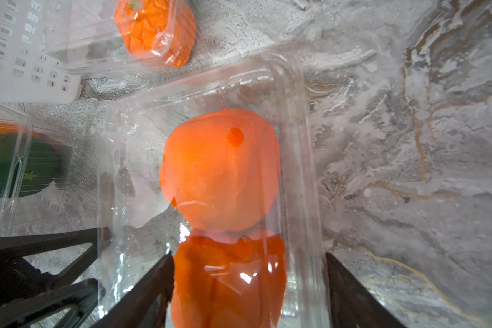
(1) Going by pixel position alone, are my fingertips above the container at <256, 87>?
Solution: no
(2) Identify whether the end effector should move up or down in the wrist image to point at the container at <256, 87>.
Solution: up
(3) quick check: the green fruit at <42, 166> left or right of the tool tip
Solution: left
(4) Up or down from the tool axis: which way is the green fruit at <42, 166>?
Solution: down
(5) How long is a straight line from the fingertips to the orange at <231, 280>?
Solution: 1.0 cm
